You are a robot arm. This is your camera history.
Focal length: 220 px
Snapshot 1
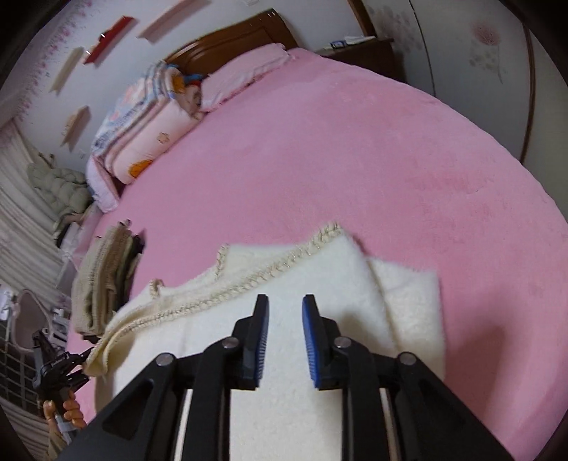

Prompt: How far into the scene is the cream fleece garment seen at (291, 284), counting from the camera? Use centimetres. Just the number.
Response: 21.2

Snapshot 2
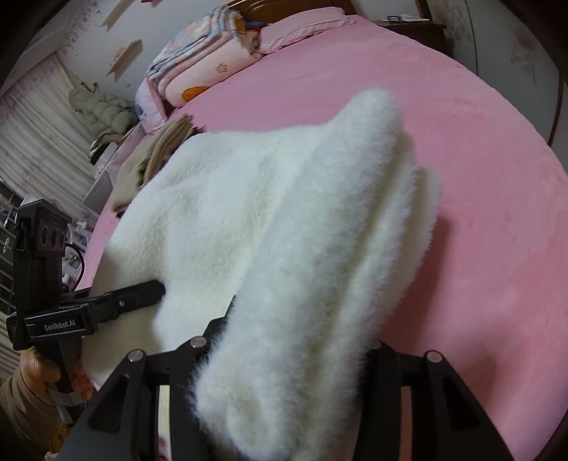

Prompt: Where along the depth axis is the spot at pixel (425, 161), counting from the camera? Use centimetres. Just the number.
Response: 20.0

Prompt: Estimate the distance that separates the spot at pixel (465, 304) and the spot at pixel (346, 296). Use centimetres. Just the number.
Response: 13.0

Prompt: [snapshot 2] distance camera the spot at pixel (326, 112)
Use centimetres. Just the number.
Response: 33.2

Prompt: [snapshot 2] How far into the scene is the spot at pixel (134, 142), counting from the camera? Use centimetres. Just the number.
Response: 120.4

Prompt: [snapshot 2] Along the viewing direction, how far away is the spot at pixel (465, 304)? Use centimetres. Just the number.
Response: 12.3

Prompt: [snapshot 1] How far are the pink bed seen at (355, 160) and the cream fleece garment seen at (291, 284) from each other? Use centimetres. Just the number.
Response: 19.3

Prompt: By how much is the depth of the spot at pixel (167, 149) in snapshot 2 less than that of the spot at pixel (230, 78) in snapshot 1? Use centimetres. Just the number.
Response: 47.7

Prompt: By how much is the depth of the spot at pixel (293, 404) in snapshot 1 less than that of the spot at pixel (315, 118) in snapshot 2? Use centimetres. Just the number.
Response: 18.9

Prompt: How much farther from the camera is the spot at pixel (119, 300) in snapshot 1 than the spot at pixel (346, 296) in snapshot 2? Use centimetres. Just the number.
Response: 30.3

